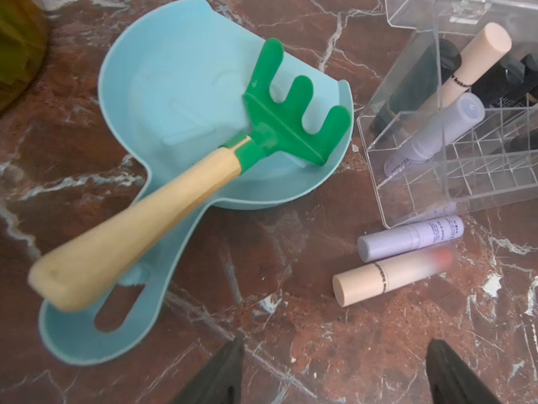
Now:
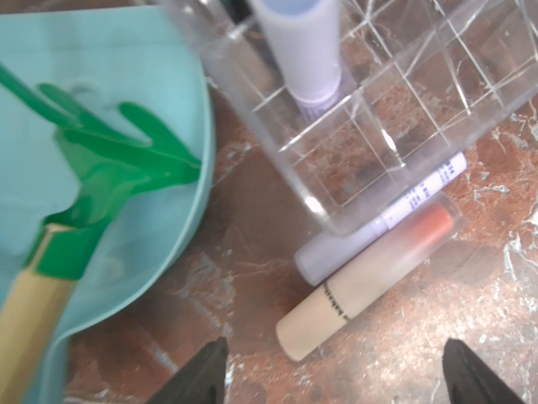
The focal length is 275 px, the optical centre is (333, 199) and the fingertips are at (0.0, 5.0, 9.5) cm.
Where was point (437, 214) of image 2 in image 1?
[446, 251]
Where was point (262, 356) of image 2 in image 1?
[304, 302]
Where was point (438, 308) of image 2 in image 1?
[426, 319]
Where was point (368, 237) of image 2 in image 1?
[408, 246]
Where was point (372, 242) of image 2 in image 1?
[409, 249]
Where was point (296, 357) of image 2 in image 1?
[345, 302]
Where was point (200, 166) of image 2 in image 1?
[325, 161]
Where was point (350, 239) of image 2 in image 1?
[398, 242]
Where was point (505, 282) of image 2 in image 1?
[465, 319]
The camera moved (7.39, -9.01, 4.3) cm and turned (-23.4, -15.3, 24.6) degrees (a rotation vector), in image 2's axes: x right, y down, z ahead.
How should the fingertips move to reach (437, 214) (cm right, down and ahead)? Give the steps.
In image 1: (446, 251)
Lens distortion: small
With the camera's turn undone = (446, 251) rotated by (23.4, 15.3, -24.6) degrees = (540, 56)
Shift in y = 56 - 214 = -158 px
Pixels from centre = 56 - 199 = -143 px
Depth = (focal length · move down - pixels from centre · move ahead) / shift = (275 · (-9.01) - (-143) · 4.3) / (-158) = (-2477.75 - (-614.9)) / (-158) = -1862.85 / (-158) = 11.8 cm
Right of the camera = (x - centre x) · depth / focal length = (437 - 333) · 11.8 / 275 = 4.5 cm
Down from the camera = (y - centre y) · depth / focal length = (214 - 199) · 11.8 / 275 = 0.6 cm
From the fingertips = (right, down, depth) - fingertips = (4.5, 0.6, 11.8) - (0.0, 5.0, 9.5) = (4.5, -4.4, 2.3) cm
Would the fingertips close on that exact spot? no
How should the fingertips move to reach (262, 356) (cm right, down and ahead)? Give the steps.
In image 1: (304, 302)
Lens distortion: small
With the camera's turn undone = (304, 302) rotated by (23.4, 15.3, -24.6) degrees = (397, 176)
Shift in y = 176 - 356 = -180 px
Pixels from centre = 176 - 199 = -23 px
Depth = (focal length · move down - pixels from centre · move ahead) / shift = (275 · (-9.01) - (-23) · 4.3) / (-180) = (-2477.75 - (-98.9)) / (-180) = -2378.85 / (-180) = 13.2 cm
Right of the camera ≈ -3.4 cm
Down from the camera ≈ 7.1 cm
From the fingertips = (right, down, depth) - fingertips = (-3.4, 7.1, 13.2) - (0.0, 5.0, 9.5) = (-3.4, 2.1, 3.7) cm
Would the fingertips close on that exact spot? no
